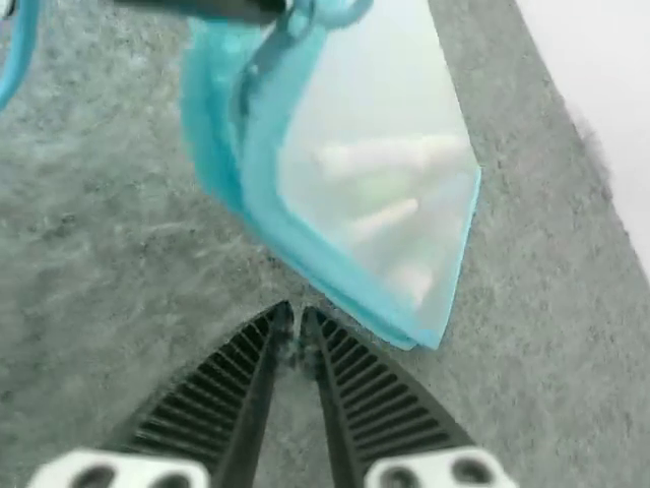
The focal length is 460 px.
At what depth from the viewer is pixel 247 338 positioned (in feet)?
0.373

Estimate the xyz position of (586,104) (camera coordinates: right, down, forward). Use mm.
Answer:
(209, -116, 380)

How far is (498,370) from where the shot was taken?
0.284 metres

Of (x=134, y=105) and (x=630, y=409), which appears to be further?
(x=630, y=409)

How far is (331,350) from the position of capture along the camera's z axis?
114mm

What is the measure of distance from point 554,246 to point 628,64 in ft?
0.547

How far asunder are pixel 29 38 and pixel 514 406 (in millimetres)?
328

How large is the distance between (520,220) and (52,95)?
290 millimetres

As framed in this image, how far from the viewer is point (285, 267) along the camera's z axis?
0.238m

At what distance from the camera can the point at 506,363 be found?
0.288 m

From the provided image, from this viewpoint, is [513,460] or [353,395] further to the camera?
[513,460]

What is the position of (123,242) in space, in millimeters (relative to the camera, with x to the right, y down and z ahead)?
(-96, -1, 210)

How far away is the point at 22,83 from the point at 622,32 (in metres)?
0.412

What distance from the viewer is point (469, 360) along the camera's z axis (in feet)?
0.911

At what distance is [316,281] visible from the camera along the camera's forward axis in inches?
9.28

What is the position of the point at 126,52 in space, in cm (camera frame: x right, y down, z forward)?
(-10.4, -9.7, 23.2)

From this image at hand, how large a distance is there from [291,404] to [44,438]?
4.05 inches

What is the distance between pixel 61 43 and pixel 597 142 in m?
0.378

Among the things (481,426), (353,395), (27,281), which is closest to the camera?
(353,395)

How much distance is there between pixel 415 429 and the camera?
0.283ft

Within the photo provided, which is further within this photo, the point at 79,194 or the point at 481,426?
the point at 481,426

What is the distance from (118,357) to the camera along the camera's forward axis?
197mm

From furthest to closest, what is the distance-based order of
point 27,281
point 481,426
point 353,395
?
point 481,426 > point 27,281 > point 353,395
